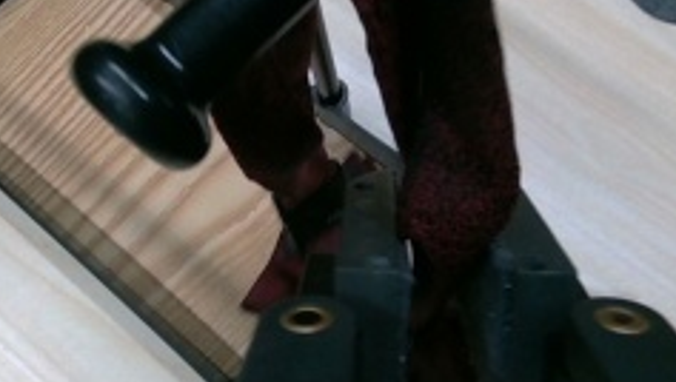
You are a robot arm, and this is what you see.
Can you estimate how far the spot at (634, 92) is from the tray seen at (61, 115)? No need to be exact. 9 inches
the depth at the tray seen at (61, 115)? No need to be exact. 10 inches
Is the spot at (569, 178) more than 6 inches from where the picture was taken? yes
How far is the spot at (189, 280) from me, looking through this camera? No need to be exact. 9 inches
What's the camera's distance to the spot at (44, 260)? No need to be exact. 10 inches
camera to the spot at (543, 352) distance pls
No need to be exact. 3 inches
